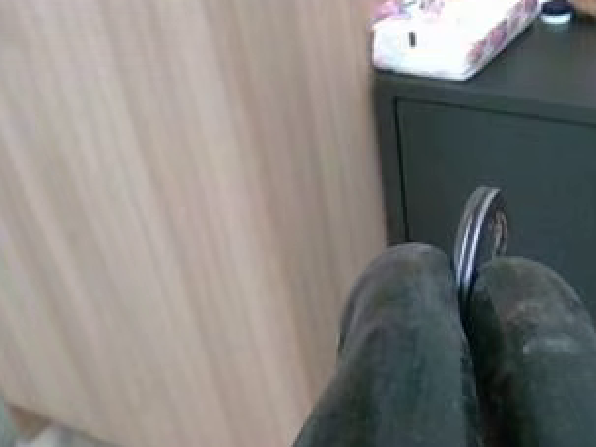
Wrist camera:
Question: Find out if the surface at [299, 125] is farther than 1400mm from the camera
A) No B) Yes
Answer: A

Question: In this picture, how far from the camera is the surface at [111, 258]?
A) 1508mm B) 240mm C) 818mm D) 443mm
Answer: C

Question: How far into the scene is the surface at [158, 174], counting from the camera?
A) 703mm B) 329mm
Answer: A

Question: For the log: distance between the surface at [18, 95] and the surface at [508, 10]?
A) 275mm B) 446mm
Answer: B

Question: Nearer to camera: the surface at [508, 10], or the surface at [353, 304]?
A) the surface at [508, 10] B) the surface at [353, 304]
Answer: B

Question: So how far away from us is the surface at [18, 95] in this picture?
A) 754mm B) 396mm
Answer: A

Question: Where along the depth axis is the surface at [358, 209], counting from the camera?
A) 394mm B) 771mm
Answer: B

